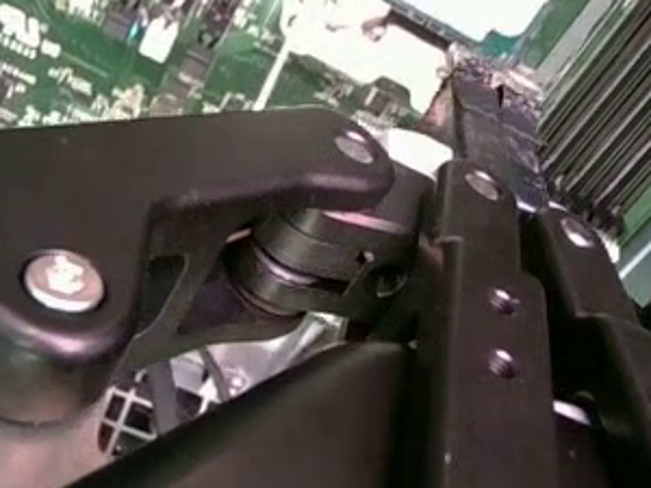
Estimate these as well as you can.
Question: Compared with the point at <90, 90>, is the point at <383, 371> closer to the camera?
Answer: yes

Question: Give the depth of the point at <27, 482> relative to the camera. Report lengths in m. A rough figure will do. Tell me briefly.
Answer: Roughly 0.07 metres from the viewpoint.

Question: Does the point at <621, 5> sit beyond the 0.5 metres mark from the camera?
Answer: no

